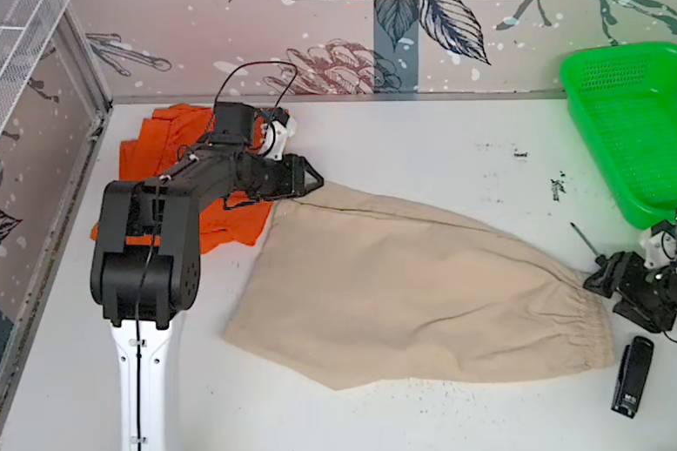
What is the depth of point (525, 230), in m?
1.046
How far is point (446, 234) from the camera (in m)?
1.011
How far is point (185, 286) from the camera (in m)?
0.627
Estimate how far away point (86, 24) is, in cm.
114.5
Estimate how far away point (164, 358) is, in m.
0.628
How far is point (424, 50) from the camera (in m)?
1.205
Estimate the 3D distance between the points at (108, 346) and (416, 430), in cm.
42.8
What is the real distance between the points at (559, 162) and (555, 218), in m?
0.137
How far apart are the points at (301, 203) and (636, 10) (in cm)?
69.0
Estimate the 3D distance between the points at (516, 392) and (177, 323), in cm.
48.8
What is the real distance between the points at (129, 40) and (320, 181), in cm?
46.1
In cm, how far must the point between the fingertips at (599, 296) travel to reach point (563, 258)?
7.9
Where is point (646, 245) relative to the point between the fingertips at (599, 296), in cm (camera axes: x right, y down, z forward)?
5.4, -8.2, -3.7
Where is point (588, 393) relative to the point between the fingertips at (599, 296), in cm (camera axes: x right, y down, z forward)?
-4.6, 11.4, -8.4
